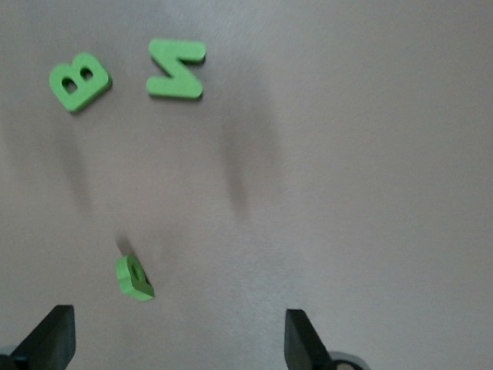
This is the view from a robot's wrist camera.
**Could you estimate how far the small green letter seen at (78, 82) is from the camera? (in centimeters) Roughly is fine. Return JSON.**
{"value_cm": 20}

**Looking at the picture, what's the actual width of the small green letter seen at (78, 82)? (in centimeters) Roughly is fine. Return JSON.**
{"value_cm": 3}

